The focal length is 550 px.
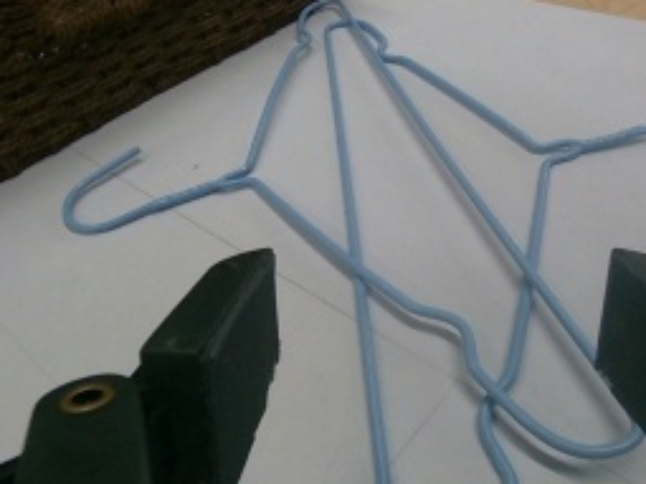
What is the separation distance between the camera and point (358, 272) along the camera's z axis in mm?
236

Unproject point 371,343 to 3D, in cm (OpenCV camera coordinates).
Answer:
(1.9, 3.9, 21.1)

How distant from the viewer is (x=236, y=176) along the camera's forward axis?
11.99 inches

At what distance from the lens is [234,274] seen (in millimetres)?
92

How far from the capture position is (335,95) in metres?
0.35

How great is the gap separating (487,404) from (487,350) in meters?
0.02

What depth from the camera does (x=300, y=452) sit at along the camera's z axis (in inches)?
7.34

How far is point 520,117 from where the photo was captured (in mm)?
297

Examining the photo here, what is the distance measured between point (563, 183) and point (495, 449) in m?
0.14

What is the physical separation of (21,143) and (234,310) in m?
0.32

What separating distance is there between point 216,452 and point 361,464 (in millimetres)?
119

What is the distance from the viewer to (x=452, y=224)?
9.82 inches

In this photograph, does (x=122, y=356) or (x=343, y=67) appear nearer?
(x=122, y=356)

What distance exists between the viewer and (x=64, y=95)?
1.145 ft

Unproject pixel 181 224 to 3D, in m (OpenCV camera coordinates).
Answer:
(-0.070, -0.009, 0.287)

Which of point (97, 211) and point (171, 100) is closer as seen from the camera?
point (97, 211)

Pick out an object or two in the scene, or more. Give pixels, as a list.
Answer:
- crossed hangers (350, 211)

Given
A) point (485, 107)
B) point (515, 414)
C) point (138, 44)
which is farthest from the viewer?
point (138, 44)
